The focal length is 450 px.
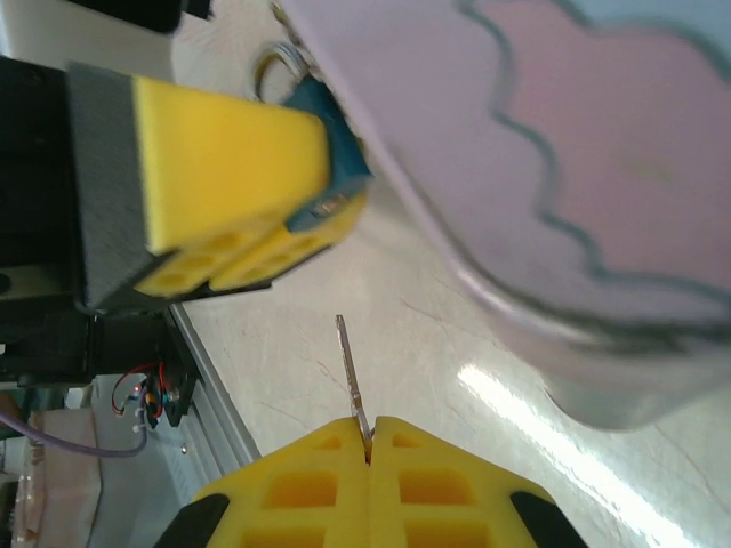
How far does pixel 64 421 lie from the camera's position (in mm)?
726

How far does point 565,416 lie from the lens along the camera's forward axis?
150mm

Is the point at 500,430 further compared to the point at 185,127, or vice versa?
the point at 500,430

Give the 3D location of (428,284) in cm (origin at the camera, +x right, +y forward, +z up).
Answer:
(3.1, 20.2, -0.4)

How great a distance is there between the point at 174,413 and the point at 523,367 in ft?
1.186

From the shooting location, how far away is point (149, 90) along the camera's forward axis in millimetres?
87

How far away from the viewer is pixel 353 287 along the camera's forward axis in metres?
0.244

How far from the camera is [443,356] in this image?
0.192 metres

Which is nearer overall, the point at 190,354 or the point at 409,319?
the point at 409,319

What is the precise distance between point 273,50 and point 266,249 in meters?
0.290

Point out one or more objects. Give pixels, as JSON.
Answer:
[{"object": "key", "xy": [351, 370]}]

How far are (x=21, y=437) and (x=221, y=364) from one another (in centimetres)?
119.1

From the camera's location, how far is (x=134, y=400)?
46.1 centimetres

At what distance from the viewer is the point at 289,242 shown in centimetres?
11.5

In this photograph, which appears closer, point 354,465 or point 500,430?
point 354,465

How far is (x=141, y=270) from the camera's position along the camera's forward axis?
97 mm

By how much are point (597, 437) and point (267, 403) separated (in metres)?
0.217

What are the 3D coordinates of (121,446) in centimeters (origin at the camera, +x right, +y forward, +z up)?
(-32.3, 60.3, -23.2)
